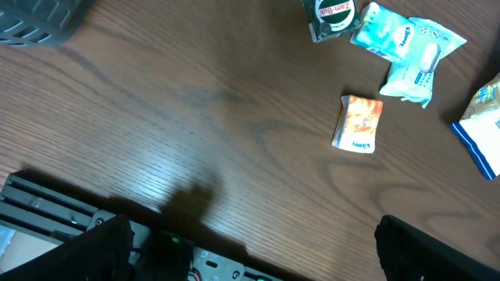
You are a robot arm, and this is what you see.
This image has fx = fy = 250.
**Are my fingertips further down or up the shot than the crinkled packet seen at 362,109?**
down

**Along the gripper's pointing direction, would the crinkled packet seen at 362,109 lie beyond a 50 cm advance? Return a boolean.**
false

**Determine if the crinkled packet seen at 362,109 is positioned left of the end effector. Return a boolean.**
false

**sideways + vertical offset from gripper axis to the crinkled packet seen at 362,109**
right by 14.5 cm, down by 3.7 cm

